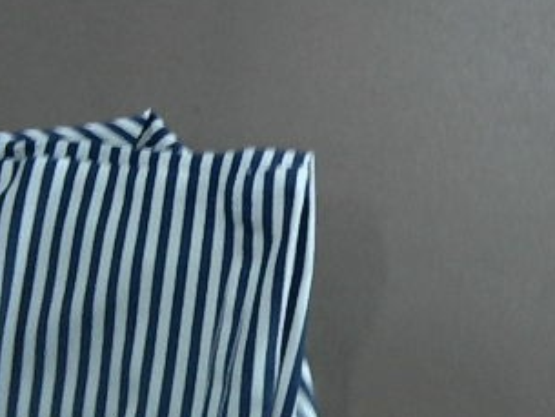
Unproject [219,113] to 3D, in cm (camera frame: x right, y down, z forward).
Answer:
(-1.8, -3.0, 26.6)

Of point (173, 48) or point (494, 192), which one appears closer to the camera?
point (494, 192)

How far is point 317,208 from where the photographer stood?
0.838 feet

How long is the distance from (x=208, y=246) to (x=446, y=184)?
0.247 feet

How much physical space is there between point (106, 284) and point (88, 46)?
0.083 metres

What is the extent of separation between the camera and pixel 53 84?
0.893ft

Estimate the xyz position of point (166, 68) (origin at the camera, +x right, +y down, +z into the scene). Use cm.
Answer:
(-3.5, -4.5, 27.2)

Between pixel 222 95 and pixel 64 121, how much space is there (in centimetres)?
5.0

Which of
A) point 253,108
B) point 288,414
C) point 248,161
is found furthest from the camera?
point 253,108

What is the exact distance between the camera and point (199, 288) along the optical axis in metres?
0.237

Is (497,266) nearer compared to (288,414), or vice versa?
(288,414)

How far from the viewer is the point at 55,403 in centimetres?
23.5

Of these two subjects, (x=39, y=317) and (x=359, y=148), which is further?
(x=359, y=148)

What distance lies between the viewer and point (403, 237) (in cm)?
25.1

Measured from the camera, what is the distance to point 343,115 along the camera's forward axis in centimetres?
26.4

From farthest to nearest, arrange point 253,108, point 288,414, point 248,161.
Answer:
1. point 253,108
2. point 248,161
3. point 288,414

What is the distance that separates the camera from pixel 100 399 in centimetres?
23.4

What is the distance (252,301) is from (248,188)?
32mm

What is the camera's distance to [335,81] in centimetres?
26.8

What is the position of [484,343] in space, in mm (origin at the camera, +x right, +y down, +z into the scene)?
(60, 39, 240)

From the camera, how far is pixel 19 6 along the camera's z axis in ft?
0.922

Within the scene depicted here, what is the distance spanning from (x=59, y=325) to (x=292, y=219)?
0.071 metres

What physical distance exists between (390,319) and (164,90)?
101 mm
